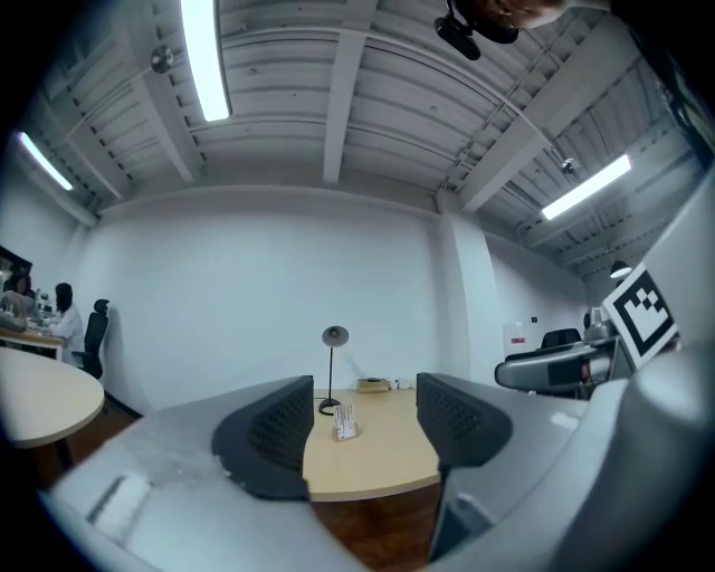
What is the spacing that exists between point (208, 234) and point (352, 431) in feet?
6.654

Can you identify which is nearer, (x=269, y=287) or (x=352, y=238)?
(x=269, y=287)

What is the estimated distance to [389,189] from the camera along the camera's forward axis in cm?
180.9

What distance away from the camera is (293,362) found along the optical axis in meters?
1.208

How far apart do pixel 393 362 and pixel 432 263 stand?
111.2 cm

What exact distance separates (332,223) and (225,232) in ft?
3.574

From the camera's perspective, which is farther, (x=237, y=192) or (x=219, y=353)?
(x=237, y=192)

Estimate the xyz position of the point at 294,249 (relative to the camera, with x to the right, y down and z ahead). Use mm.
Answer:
(-604, -370, 1465)

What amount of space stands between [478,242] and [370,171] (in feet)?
5.018

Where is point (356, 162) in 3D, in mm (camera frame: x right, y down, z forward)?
(-40, -1461, 1662)

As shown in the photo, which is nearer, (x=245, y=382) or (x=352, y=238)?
(x=245, y=382)

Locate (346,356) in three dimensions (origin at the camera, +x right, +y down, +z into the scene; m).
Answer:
(-0.109, 0.542, 1.309)

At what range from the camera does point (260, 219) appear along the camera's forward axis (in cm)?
147.7

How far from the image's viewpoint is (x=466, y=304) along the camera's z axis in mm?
1405

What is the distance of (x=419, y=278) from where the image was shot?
5.416ft

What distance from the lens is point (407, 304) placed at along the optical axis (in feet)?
5.067

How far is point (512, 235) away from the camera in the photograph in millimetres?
2203

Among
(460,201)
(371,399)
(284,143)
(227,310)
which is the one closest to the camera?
(371,399)

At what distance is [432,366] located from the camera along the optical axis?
1.427 meters

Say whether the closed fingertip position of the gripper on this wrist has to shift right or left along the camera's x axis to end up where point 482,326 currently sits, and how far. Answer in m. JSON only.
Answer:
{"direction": "right", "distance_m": 1.137}

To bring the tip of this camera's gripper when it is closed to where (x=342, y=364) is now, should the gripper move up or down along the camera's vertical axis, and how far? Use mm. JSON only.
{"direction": "down", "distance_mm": 547}

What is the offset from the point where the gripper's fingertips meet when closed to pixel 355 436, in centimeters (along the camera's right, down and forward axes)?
(-2.7, 53.8, 44.6)

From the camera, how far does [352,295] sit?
1.459 meters

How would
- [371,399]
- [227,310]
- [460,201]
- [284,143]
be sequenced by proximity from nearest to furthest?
[371,399], [227,310], [284,143], [460,201]

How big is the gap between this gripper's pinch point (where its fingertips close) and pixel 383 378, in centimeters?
139.8

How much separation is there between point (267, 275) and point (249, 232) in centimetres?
50.6

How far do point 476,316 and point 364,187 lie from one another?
178.5 centimetres
